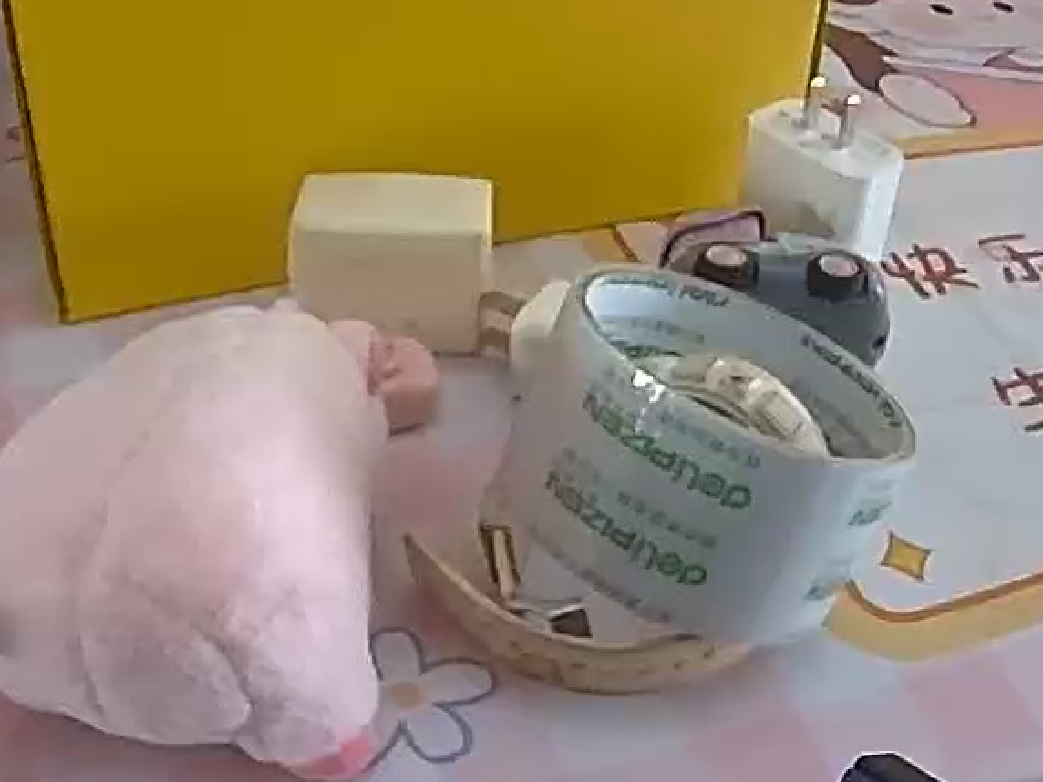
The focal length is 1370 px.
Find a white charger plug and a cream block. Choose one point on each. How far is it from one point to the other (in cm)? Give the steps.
White charger plug: pixel (826, 177), depth ≈ 35.9 cm
Cream block: pixel (391, 250), depth ≈ 35.2 cm
Gap in the image plane ≈ 12.2 cm
Depth gap = 35.9 − 35.2 = 0.7 cm
Distance = √(gap in the image plane² + depth gap²) = √(12.2² + 0.7²) = 12.2 cm
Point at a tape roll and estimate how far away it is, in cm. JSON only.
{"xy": [701, 460], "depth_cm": 25.0}
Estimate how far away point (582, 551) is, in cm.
26.8
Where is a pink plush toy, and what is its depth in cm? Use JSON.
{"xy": [190, 542], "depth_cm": 23.0}
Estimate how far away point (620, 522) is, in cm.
26.1
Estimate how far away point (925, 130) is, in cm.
47.2
